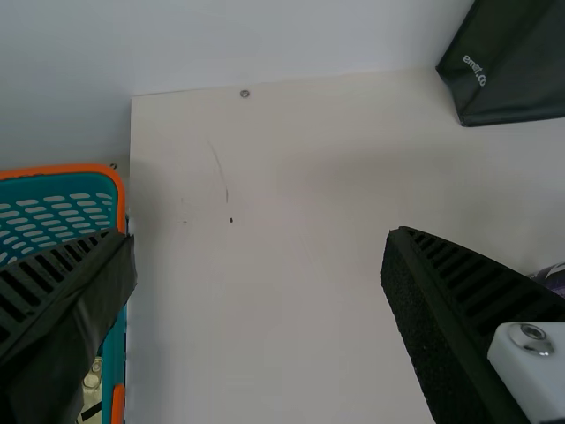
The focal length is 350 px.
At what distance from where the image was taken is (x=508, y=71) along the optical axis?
44.7 cm

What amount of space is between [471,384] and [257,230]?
0.376 meters

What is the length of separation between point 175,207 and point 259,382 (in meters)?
0.233

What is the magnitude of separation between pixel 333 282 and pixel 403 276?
32.0 centimetres

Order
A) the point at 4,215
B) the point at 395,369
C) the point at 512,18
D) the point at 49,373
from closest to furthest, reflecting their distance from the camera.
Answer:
the point at 49,373
the point at 395,369
the point at 512,18
the point at 4,215

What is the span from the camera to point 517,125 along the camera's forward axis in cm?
51.9

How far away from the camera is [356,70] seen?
1.782 ft

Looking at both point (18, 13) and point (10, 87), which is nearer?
point (18, 13)

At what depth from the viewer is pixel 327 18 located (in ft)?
1.486

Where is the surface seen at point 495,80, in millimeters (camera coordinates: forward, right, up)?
(459, 287, 169)

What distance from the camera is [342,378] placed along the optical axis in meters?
0.366

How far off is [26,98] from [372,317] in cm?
54.9

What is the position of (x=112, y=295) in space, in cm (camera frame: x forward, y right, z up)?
(9.8, -4.9, -2.5)

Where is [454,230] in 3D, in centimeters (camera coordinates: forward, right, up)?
(44.3, 22.2, -3.0)

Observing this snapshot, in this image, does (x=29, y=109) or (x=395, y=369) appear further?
(x=29, y=109)

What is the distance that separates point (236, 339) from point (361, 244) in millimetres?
187

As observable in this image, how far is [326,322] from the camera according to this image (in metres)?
0.390

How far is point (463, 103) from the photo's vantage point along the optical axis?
50.3 centimetres

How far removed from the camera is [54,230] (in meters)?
0.507

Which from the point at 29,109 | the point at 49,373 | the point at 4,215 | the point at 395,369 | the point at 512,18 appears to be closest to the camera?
the point at 49,373

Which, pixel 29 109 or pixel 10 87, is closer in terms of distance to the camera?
pixel 10 87

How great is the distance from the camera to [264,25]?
445 millimetres

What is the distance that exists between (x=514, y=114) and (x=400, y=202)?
0.237m
